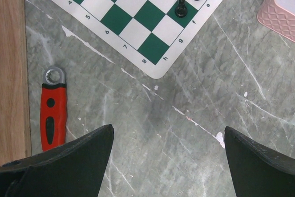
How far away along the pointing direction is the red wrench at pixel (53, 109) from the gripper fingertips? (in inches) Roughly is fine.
4
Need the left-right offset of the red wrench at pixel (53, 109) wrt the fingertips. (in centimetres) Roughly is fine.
left: 18
